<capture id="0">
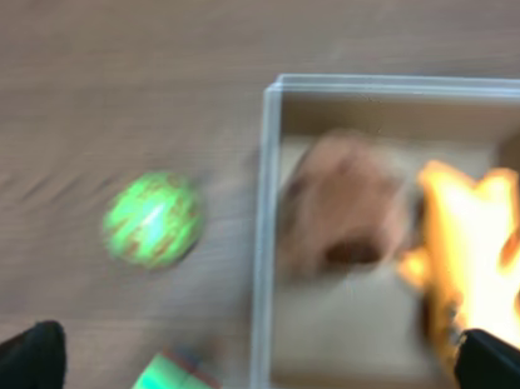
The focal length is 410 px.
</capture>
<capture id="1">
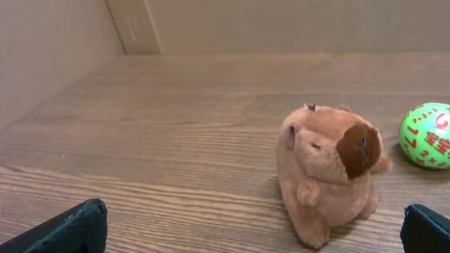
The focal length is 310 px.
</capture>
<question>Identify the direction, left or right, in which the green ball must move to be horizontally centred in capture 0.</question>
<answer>Right.</answer>
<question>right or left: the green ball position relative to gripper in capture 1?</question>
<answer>Right.</answer>
